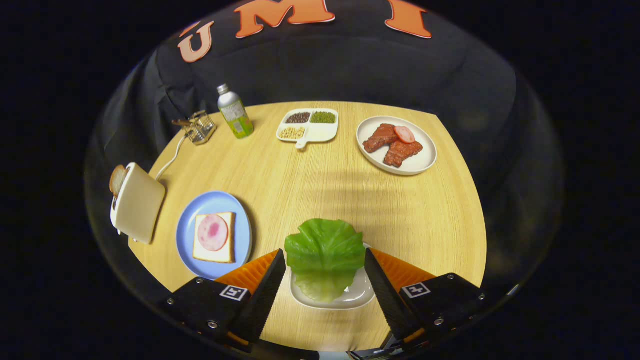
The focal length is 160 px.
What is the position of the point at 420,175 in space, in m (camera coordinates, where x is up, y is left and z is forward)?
(0.028, -0.208, 0.311)

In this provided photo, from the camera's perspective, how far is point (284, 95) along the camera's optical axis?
1.852ft

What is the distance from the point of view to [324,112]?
0.433 m

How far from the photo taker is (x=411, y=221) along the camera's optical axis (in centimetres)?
26.2

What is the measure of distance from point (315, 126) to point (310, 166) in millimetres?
142

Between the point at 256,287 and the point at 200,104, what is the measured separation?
3.918ft

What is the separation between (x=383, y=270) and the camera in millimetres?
100

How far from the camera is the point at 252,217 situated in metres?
0.292

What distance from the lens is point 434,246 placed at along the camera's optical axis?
230 mm

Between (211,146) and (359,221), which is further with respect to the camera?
(211,146)

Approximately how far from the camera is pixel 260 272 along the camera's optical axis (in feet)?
0.322

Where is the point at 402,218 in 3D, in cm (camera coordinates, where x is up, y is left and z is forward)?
(-6.6, -14.2, 26.7)

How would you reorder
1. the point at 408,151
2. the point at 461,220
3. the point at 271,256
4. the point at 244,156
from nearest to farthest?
the point at 271,256, the point at 461,220, the point at 408,151, the point at 244,156

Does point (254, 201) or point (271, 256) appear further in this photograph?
point (254, 201)

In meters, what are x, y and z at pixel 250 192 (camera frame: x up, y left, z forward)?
(-0.015, 0.157, 0.324)

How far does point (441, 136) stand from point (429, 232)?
34.0 cm

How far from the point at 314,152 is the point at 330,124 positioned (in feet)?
0.368

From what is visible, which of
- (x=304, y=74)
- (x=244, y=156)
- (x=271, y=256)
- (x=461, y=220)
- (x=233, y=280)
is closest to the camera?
(x=233, y=280)

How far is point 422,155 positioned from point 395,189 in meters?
0.135

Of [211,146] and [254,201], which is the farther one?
[211,146]

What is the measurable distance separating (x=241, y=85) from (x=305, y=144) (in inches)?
21.49

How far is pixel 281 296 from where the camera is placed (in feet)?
0.688

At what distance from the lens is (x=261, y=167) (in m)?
0.357
